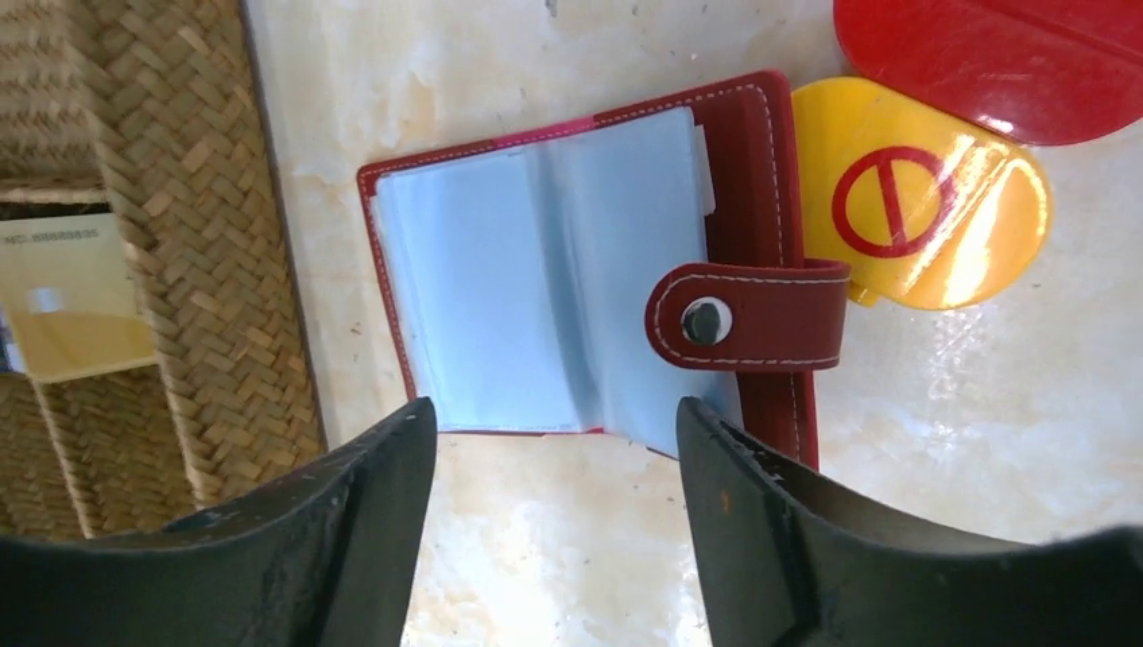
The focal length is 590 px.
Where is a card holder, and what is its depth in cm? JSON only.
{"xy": [612, 310], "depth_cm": 17.1}
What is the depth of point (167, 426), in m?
0.280
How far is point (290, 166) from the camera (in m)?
0.227
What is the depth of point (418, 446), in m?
0.127
